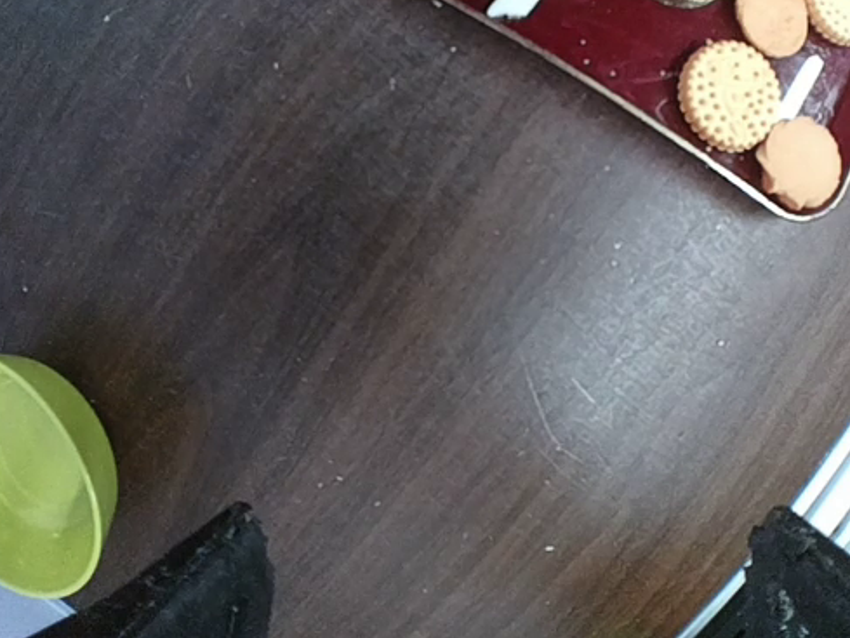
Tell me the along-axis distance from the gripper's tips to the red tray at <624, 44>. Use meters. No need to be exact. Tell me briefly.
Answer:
0.19 metres from the fingertips.
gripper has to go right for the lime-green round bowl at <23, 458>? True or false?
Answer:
False
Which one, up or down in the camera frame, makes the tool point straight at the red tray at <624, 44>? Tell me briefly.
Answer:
Up, as the camera sees it.
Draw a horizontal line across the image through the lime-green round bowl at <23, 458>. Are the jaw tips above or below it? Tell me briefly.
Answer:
In the image, the jaw tips are below the lime-green round bowl at <23, 458>.
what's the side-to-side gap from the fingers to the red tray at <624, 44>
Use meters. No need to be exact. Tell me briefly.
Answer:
Around 0.05 metres right.
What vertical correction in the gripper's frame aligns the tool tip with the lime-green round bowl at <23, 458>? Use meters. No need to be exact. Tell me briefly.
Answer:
You'd move 0.09 metres down.
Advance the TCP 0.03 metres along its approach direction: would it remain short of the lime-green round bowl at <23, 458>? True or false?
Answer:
True
